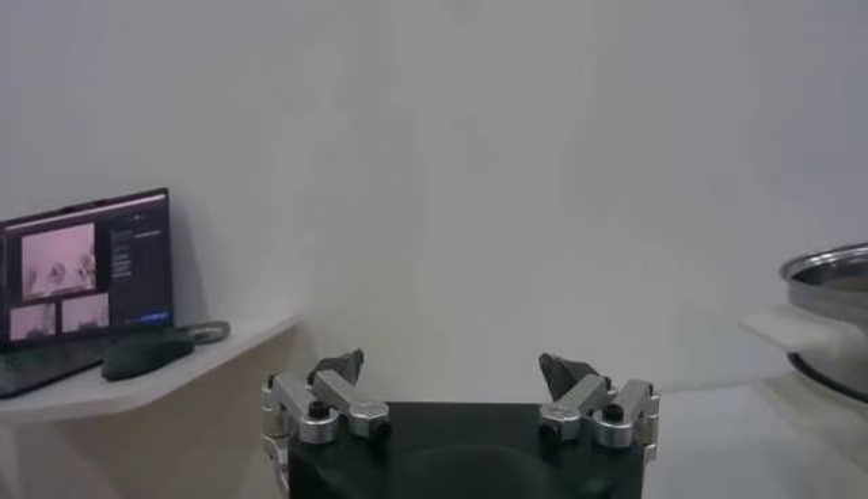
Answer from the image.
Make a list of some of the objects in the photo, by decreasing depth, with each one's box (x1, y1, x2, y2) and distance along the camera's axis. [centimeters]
black laptop: [0, 188, 175, 399]; 80.8 cm
black computer mouse: [102, 335, 194, 381]; 51.0 cm
silver pot: [780, 243, 868, 403]; 40.8 cm

